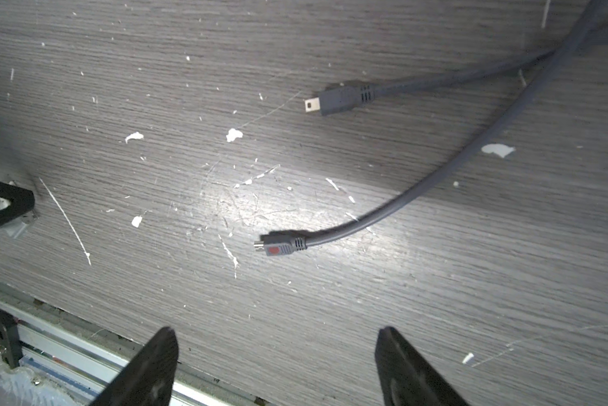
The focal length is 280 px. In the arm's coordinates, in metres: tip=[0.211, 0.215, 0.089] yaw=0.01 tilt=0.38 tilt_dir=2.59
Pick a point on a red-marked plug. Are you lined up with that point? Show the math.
Red-marked plug: pixel (280, 246)
Where the gripper would land: (323, 242)
Gap right in the image ≈ -0.026 m
Gap up in the image ≈ -0.007 m
Image right, in the arm's axes = (cos(yaw), sin(yaw)) = (cos(0.01), sin(0.01)) = (1.000, 0.010)
Image up, in the arm's axes = (-sin(yaw), cos(yaw)) = (-0.010, 1.000)
Move = gap right × image right + gap up × image up = -0.026 × (1.000, 0.010) + (-0.007) × (-0.010, 1.000) = (-0.026, -0.007) m
Goal = tip + move = (0.211, 0.215) + (-0.026, -0.007) = (0.185, 0.208) m
Distance to move = √((-0.026)² + (-0.007)²) = 0.027 m
Lined up (within 0.02 m)? 0.027 ≥ 0.02, so no
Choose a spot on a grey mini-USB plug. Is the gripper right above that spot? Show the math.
Grey mini-USB plug: pixel (338, 98)
Where the gripper would land: (323, 242)
Gap right in the image ≈ 0.005 m
Gap up in the image ≈ 0.076 m
Image right, in the arm's axes = (cos(yaw), sin(yaw)) = (cos(0.01), sin(0.01)) = (1.000, 0.010)
Image up, in the arm's axes = (-sin(yaw), cos(yaw)) = (-0.010, 1.000)
Move = gap right × image right + gap up × image up = 0.005 × (1.000, 0.010) + 0.076 × (-0.010, 1.000) = (0.004, 0.076) m
Goal = tip + move = (0.211, 0.215) + (0.004, 0.076) = (0.215, 0.291) m
Distance to move = √(0.004² + 0.076²) = 0.076 m
Lined up (within 0.02 m)? 0.076 ≥ 0.02, so no
